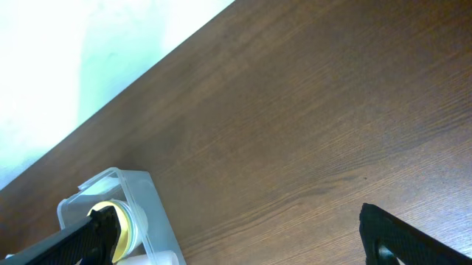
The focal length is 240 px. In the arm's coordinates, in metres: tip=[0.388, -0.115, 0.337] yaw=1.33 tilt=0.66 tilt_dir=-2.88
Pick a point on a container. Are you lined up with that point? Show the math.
Container: pixel (123, 188)
Going straight down, the gripper lands at: (304, 177)
Error right in the image ≈ -0.314 m
Error up in the image ≈ -0.021 m
Image right, in the arm's axes = (cos(yaw), sin(yaw)) = (cos(1.33), sin(1.33)) = (0.238, 0.971)
Image up, in the arm's axes = (-sin(yaw), cos(yaw)) = (-0.971, 0.238)
Move = error right * image right + error up * image up = -0.314 * (0.238, 0.971) + (-0.021) * (-0.971, 0.238) = (-0.054, -0.310) m
Target = tip + move = (0.388, -0.115) + (-0.054, -0.310) = (0.334, -0.425) m
Length of the move = sqrt((-0.054)^2 + (-0.310)^2) = 0.315 m
Lined up (within 0.02 m)? 0.315 >= 0.02, so no
